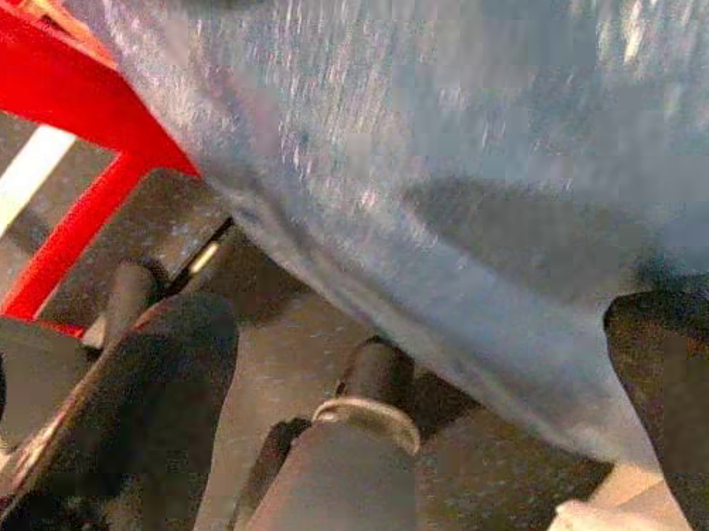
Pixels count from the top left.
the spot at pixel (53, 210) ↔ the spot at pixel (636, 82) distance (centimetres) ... 77.0
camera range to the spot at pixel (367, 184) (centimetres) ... 12.5
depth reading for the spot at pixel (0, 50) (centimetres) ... 37.7
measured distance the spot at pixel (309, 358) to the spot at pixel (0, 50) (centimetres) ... 40.9
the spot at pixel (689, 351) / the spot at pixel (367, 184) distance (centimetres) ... 7.0
